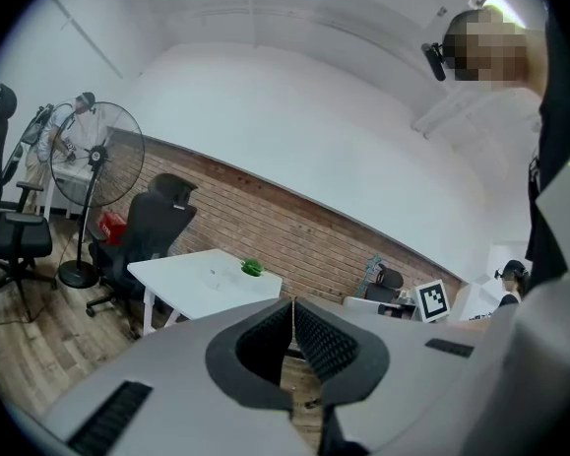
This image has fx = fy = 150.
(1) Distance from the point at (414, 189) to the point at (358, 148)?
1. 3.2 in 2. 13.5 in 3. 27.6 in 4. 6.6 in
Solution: 3
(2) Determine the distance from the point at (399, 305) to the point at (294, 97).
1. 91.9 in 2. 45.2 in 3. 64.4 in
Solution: 3
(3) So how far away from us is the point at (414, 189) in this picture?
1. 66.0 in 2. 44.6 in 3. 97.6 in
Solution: 2
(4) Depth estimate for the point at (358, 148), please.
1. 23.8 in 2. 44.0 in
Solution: 2
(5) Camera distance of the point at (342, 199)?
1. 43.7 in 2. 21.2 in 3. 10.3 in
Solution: 1
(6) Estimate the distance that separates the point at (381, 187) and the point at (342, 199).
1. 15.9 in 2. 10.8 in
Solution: 1
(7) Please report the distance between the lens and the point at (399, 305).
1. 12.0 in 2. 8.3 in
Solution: 2
